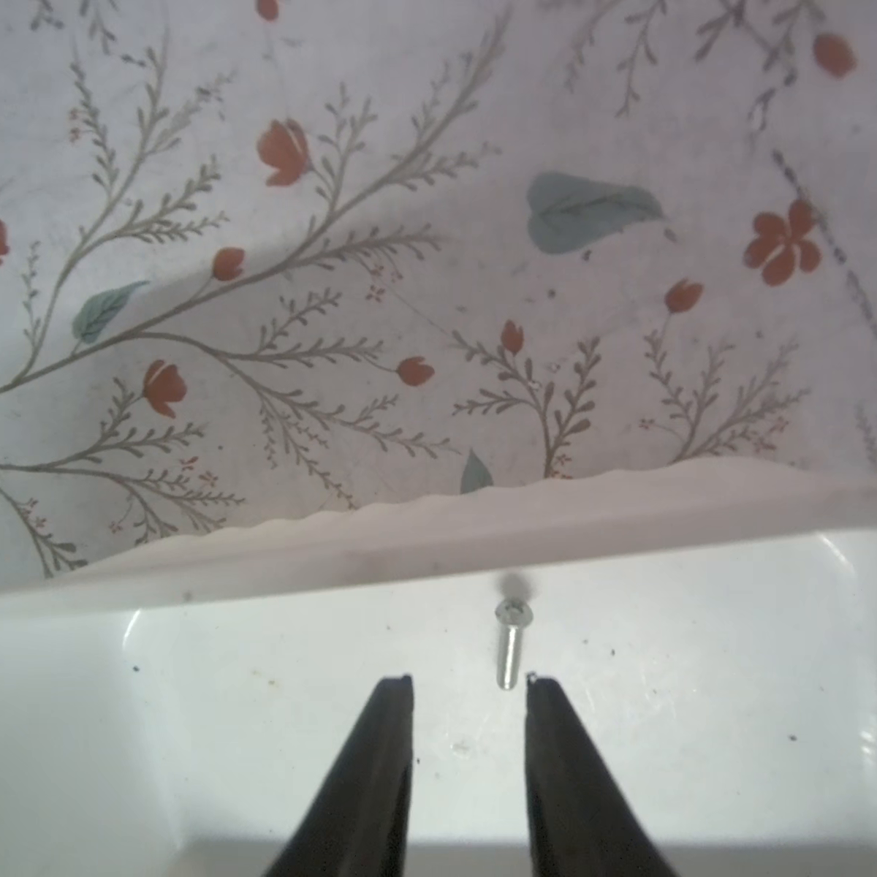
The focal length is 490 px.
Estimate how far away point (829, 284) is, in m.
0.112
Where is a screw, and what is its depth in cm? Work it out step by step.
Location: (513, 613)
Edges: (497, 676), (518, 599)
Size in pixels = sqrt((518 - 497)**2 + (676 - 599)**2) = 80 px
Physical size ~ 2.3 cm
Depth = focal length * physical size / size in pixels = 490 * 2.3 / 80 = 14.1 cm
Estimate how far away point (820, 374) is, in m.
0.115
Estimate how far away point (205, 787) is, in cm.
16.6
